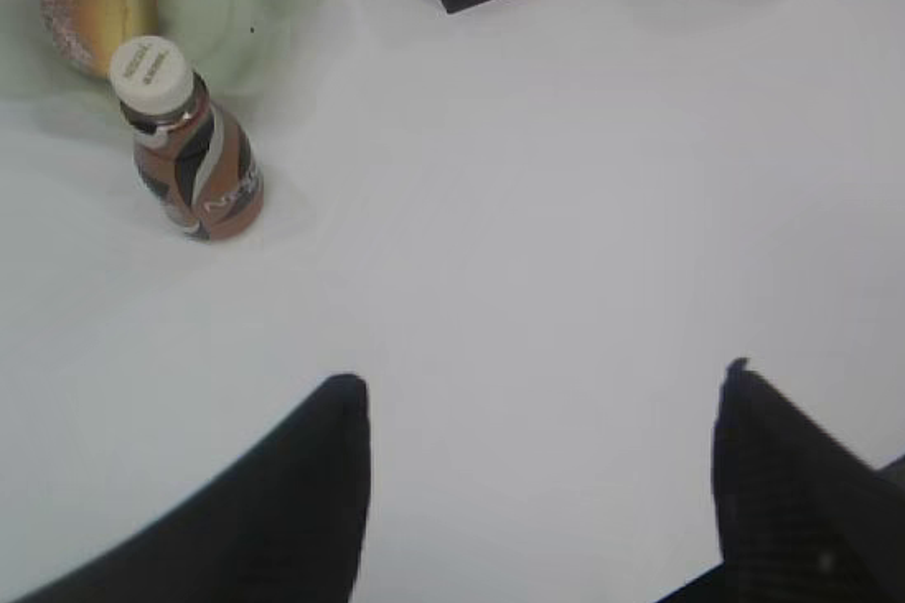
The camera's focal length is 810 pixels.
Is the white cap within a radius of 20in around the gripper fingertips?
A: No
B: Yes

B

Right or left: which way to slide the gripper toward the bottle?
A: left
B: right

A

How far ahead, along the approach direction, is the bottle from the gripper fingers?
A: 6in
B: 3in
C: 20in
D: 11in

D

